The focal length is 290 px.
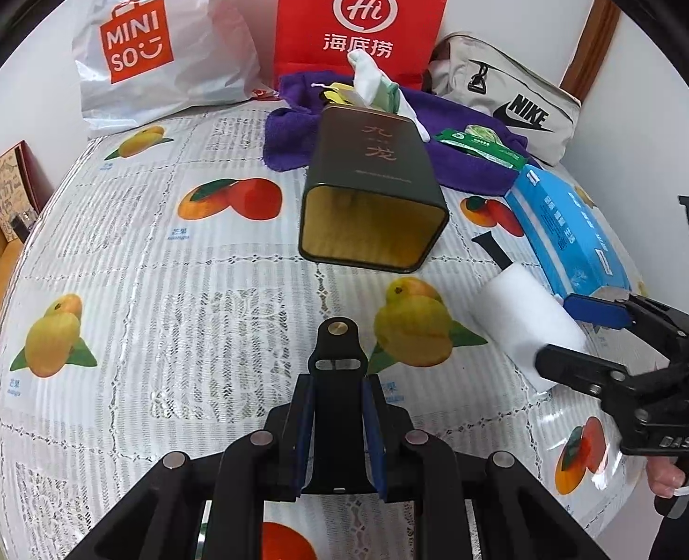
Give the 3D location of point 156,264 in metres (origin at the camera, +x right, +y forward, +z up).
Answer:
(-0.124, 0.161, 0.013)

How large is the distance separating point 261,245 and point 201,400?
104mm

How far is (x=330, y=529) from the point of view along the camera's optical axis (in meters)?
0.096

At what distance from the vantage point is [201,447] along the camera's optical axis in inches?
4.25

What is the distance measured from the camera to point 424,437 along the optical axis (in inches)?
2.89

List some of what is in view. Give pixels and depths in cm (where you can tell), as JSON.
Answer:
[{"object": "red bag", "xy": [360, 26]}, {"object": "Miniso bag", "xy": [154, 55]}, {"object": "Nike bag", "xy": [505, 96], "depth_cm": 36.1}, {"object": "dark green tin", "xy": [374, 190], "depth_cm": 13.9}, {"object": "black watch strap", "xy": [336, 386], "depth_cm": 11.9}, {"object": "fruit-print tablecloth", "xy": [154, 312], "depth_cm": 14.3}]

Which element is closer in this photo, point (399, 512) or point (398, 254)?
point (399, 512)

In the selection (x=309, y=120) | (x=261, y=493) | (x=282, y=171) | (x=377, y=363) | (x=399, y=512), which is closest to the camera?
(x=261, y=493)

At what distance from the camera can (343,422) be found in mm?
110

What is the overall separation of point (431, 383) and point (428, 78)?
496 mm

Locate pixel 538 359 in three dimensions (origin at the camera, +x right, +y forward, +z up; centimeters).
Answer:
(10.1, 12.0, -3.8)

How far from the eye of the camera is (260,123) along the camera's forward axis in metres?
0.286

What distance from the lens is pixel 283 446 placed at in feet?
0.234

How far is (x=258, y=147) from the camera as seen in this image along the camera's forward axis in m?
0.254

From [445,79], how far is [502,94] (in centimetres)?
10.2

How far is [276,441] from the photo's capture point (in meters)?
0.071

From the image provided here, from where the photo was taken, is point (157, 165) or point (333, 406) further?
point (157, 165)

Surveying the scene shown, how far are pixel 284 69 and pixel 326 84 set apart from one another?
0.230 feet
